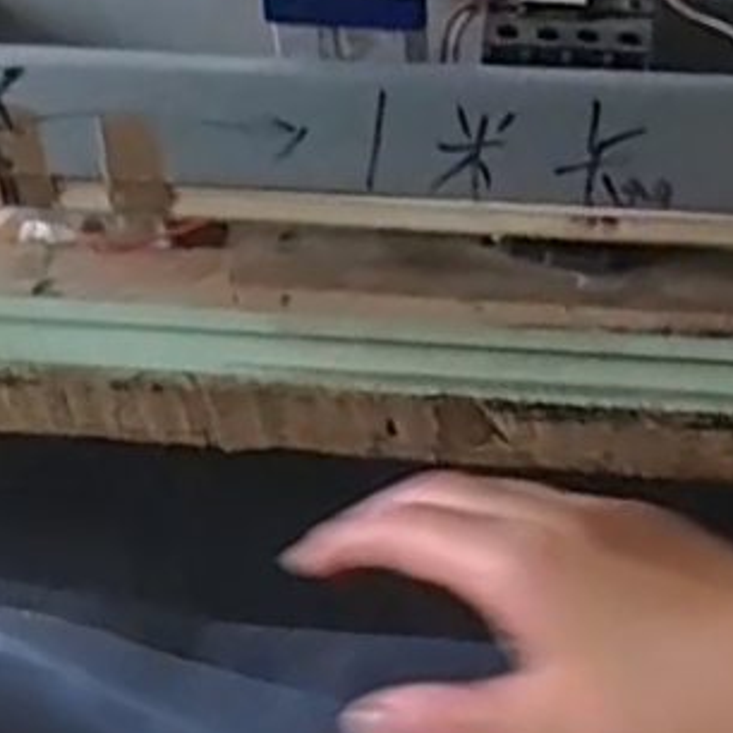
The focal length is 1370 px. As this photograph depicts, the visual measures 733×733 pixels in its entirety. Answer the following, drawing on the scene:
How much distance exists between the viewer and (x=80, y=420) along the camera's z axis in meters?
0.52

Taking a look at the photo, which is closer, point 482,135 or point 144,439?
point 482,135

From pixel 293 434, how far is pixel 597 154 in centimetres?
16.0

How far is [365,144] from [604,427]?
0.13 meters

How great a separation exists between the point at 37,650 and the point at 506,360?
6.95 inches

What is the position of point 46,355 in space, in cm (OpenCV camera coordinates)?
(-11.3, -0.4, 49.6)

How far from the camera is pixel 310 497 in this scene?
0.51 m

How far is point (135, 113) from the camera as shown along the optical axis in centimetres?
43.3

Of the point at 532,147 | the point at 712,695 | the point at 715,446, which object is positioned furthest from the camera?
the point at 715,446

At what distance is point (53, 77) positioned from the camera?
432 mm

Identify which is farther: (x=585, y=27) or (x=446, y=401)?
(x=446, y=401)

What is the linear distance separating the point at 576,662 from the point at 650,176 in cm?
15.1

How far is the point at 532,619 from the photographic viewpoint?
1.156 ft

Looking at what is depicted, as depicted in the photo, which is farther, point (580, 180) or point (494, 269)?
point (494, 269)

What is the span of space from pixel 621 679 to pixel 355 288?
210mm

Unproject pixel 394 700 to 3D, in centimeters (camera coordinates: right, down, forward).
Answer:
(0.8, 8.9, 37.2)

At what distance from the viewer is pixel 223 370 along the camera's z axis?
484 mm

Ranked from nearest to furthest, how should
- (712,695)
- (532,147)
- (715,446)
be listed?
(712,695) < (532,147) < (715,446)

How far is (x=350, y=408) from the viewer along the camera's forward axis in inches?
19.13

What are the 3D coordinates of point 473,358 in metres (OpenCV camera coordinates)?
(0.037, -0.003, 0.473)

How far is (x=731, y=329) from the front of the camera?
1.576 ft

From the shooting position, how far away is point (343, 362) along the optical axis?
47.8 cm

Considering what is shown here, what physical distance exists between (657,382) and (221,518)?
0.537 feet
